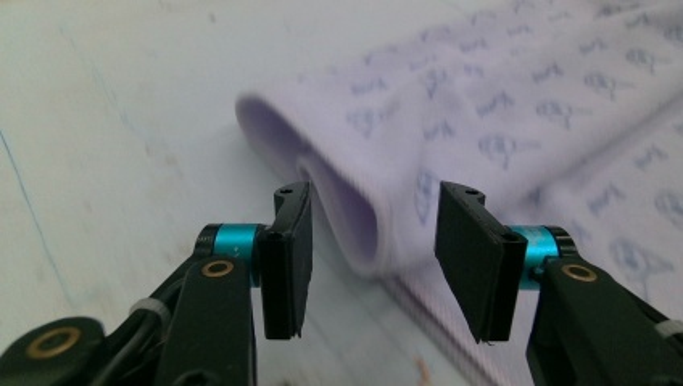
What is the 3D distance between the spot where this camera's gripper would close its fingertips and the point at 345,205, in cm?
4.0

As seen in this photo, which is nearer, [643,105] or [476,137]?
[476,137]

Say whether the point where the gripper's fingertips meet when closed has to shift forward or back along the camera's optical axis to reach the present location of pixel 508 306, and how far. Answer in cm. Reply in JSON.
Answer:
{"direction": "back", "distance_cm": 3.8}

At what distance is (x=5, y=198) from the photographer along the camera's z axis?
6.10 inches

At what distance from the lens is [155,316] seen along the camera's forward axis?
64mm

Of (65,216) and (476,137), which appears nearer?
(65,216)

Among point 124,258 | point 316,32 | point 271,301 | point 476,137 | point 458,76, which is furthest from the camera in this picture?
point 316,32

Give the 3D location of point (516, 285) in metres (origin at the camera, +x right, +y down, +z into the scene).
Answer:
(0.037, 0.020, 0.074)

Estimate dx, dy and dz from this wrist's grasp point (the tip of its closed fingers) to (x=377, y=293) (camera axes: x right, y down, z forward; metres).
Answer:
(0.005, 0.034, 0.032)

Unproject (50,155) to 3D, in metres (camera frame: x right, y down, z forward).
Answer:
(-0.144, -0.019, 0.172)

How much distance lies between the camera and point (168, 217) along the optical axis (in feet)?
0.513

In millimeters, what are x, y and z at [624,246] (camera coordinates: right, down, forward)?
(141, 27, 173)

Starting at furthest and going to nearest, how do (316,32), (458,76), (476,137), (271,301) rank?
1. (316,32)
2. (458,76)
3. (476,137)
4. (271,301)

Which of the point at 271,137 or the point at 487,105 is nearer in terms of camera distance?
the point at 271,137

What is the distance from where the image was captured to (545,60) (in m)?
0.253

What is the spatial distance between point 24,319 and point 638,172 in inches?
12.14

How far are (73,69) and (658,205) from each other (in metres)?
0.350

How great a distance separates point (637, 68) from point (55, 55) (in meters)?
0.405

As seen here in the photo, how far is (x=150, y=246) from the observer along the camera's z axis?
0.147 metres

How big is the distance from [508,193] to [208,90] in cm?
18.0

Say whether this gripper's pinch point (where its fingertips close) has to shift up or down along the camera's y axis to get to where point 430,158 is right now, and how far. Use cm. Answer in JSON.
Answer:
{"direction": "up", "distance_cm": 2.6}

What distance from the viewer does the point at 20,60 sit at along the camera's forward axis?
213mm

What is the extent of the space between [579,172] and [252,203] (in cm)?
18.4

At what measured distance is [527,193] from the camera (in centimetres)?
18.6

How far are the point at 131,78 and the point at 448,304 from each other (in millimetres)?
219

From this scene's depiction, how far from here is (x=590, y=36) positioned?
0.277 meters

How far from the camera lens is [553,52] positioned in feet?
0.853
